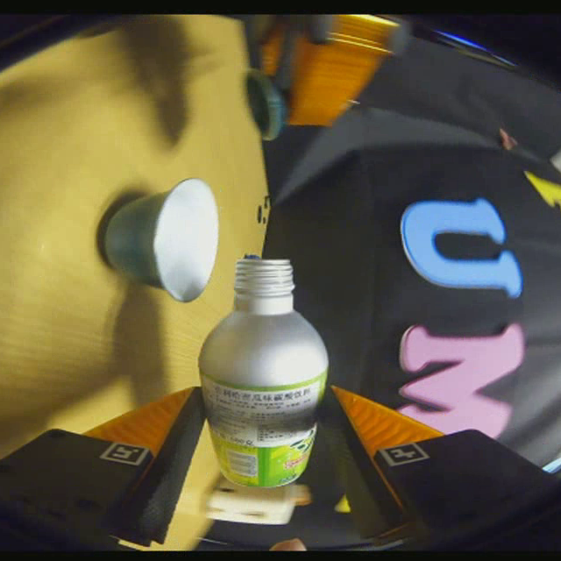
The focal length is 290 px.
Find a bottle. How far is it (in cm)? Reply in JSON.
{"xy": [264, 356], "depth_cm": 11.4}
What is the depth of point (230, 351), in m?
0.119
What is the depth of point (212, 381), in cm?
12.2
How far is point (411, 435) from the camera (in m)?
0.091
